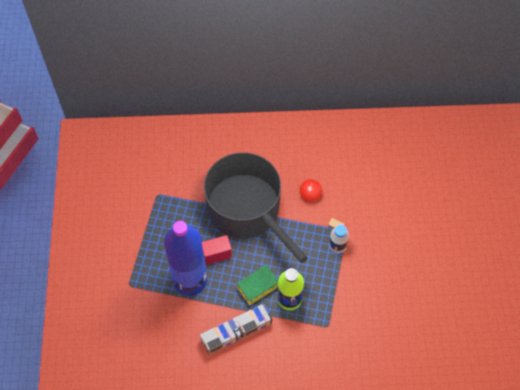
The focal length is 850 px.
the sponge at (257,284) depth:
7.1 feet
the pot at (246,197) camera distance:
7.5 feet
the bottle at (339,239) camera depth:
7.1 feet
less depth (point (194,273) vs point (332,158)):
point (194,273)
